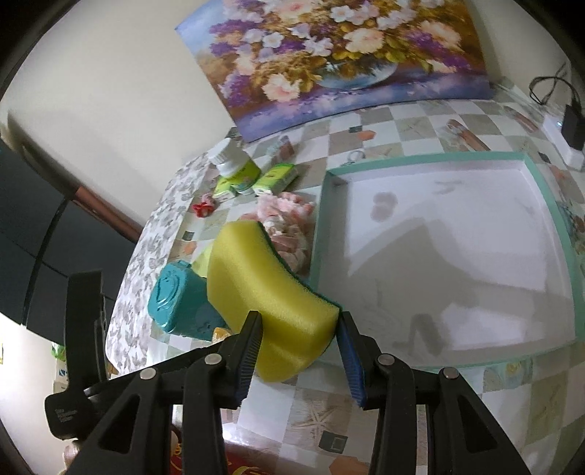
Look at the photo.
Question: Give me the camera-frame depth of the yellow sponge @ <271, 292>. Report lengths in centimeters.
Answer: 12.0 cm.

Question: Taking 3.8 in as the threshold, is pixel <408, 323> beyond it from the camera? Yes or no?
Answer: Yes.

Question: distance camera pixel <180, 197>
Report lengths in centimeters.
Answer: 56.1 cm.

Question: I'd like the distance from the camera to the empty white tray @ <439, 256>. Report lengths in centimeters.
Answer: 19.4 cm.

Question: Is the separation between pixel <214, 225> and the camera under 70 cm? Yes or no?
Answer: Yes.

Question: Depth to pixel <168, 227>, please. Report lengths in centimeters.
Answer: 51.3 cm.

